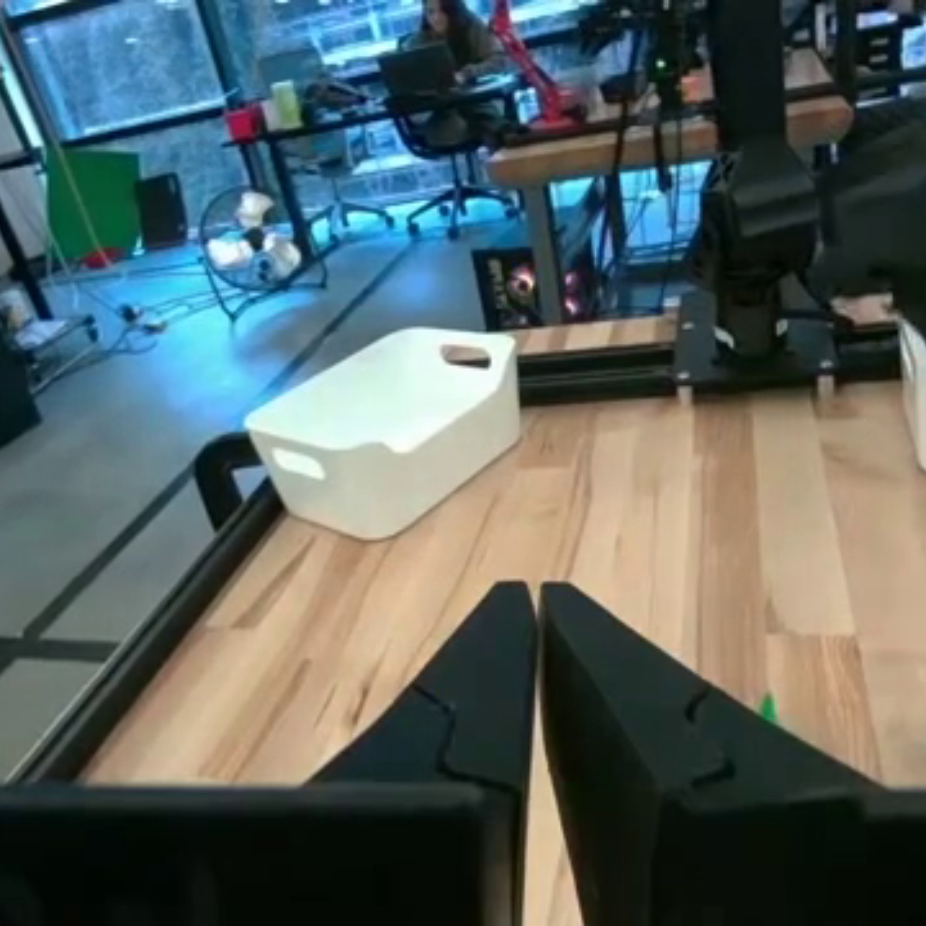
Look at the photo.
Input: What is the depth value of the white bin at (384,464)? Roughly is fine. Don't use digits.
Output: Fifty-seven centimetres
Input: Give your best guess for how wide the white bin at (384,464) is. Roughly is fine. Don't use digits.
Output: Twenty-one centimetres
